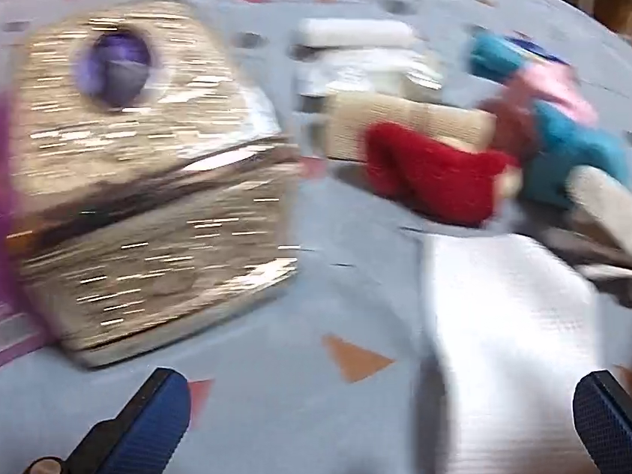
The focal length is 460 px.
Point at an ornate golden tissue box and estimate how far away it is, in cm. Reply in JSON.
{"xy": [145, 170], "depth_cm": 14.3}
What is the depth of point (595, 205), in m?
0.248
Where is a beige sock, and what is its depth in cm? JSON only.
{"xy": [408, 121], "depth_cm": 29.4}
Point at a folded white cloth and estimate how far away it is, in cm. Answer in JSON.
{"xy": [501, 354], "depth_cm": 23.1}
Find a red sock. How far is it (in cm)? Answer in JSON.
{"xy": [430, 174], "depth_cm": 27.1}
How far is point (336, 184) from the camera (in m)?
0.296
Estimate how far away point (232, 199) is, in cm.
16.2
